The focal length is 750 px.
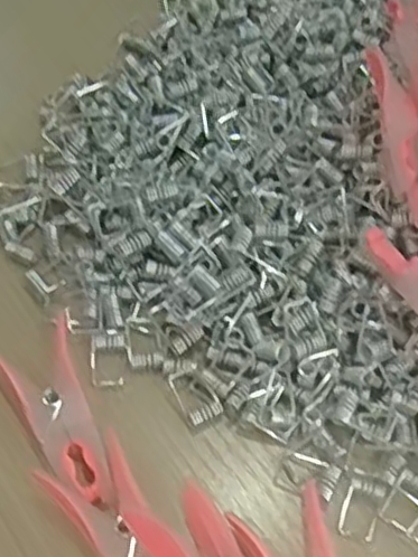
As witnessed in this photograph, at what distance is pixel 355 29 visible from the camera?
1.269 feet

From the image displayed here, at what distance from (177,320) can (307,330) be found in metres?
0.053

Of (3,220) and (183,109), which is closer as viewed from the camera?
(3,220)

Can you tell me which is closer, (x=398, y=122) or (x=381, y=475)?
(x=381, y=475)

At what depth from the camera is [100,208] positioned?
1.080 ft

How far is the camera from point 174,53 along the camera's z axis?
38.1 cm

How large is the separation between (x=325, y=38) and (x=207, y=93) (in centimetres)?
6.7

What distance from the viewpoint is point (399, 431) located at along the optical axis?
0.279m

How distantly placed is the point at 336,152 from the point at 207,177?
5.7 cm

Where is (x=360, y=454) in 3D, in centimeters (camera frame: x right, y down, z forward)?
(5.8, 6.8, 28.2)

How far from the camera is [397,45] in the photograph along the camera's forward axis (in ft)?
1.201

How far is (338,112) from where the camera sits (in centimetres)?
35.8

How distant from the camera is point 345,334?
0.294 metres

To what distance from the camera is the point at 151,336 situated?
303 millimetres

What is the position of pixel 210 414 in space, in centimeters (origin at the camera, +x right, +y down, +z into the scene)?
(0.1, 5.3, 28.6)

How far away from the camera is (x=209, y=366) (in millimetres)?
296

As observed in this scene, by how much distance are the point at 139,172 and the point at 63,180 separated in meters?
0.033

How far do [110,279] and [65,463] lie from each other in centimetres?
8.2

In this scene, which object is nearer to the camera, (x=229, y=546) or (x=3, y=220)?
(x=229, y=546)

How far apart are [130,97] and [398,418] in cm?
19.3

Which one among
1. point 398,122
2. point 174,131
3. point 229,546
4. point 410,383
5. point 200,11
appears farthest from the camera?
point 200,11

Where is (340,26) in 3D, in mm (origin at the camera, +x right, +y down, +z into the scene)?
(64, -120, 387)

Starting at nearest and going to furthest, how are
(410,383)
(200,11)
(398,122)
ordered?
(410,383)
(398,122)
(200,11)
